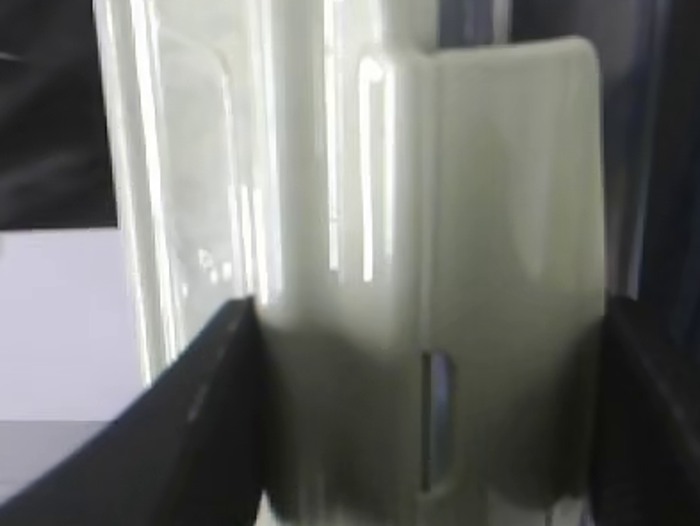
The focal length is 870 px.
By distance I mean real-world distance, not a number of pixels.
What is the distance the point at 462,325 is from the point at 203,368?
28 mm

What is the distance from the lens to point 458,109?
8.5 cm

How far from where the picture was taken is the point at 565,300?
98 millimetres

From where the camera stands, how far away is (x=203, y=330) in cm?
10.9

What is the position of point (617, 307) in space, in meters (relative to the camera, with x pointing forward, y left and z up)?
(0.107, -0.033, -0.006)

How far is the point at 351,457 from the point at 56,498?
0.037 metres

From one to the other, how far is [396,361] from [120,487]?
0.031m

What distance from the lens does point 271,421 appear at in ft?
0.366

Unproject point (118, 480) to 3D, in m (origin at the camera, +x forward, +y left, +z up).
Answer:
(0.080, 0.020, -0.018)

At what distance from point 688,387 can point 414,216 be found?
0.109ft

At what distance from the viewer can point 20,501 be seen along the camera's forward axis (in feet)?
0.257

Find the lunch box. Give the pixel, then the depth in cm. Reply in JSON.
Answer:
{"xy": [309, 131], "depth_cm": 10.0}

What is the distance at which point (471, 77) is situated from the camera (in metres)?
0.084

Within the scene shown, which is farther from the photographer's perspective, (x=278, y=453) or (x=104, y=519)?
(x=278, y=453)

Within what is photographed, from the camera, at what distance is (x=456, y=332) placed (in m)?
0.095

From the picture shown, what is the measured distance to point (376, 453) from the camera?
10.3 cm

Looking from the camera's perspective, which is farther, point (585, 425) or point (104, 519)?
point (585, 425)
